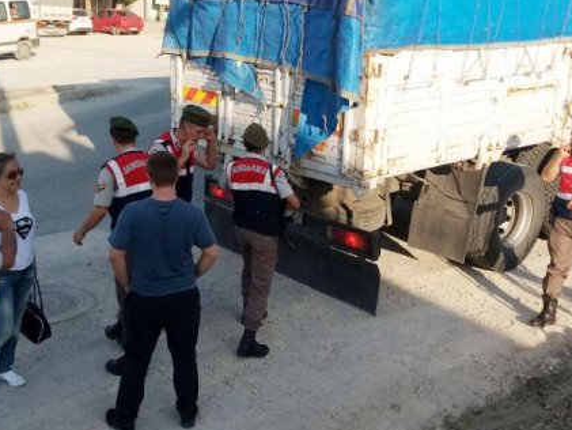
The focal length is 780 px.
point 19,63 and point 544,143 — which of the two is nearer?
point 544,143

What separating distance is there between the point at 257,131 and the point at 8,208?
1831 mm

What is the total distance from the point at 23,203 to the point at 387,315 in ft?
10.4

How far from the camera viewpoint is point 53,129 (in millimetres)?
13563

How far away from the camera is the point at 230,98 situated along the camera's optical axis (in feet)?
22.5

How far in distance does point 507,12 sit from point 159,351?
4.06 metres

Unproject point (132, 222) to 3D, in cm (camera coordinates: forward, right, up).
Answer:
(436, -86, -4)

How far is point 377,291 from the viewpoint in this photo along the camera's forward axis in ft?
20.5

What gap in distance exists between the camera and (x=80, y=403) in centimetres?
504

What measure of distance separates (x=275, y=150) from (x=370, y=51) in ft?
4.18

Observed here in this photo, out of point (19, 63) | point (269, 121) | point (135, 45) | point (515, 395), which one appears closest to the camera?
point (515, 395)

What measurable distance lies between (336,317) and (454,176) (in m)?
1.64

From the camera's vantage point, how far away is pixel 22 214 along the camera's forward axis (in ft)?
15.5

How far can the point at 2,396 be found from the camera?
5058 millimetres

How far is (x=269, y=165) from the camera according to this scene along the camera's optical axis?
567 centimetres

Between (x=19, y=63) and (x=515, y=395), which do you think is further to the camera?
(x=19, y=63)

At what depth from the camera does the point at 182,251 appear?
4.43m

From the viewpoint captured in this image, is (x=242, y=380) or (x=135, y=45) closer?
(x=242, y=380)

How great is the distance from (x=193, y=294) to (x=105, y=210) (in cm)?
117

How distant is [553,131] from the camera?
25.2 feet

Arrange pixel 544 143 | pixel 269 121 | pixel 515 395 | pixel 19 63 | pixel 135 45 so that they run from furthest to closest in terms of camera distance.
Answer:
pixel 135 45 > pixel 19 63 > pixel 544 143 > pixel 269 121 > pixel 515 395

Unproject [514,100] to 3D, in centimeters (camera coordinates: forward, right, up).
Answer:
(713, 207, 105)

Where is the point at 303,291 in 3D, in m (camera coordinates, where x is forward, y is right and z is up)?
(6.90, 0.15, -0.66)
